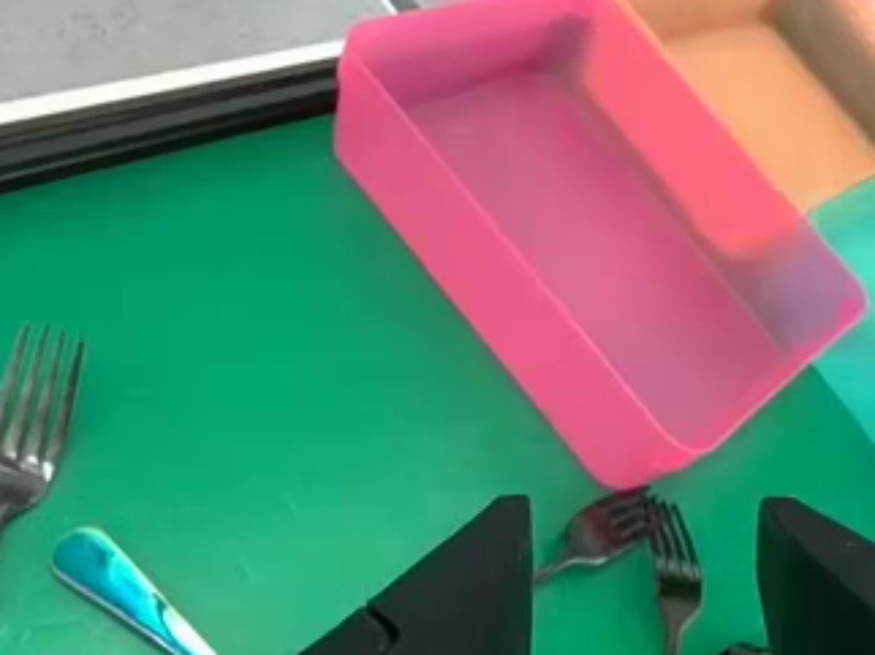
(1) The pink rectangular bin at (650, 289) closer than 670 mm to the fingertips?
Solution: Yes.
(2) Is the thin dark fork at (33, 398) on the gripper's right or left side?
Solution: Left.
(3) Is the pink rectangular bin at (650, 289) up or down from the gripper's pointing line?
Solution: Down.
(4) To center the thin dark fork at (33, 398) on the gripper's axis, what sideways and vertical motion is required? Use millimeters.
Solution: Left by 207 mm, then down by 60 mm.
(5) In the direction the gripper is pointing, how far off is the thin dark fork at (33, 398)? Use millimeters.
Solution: Around 204 mm.
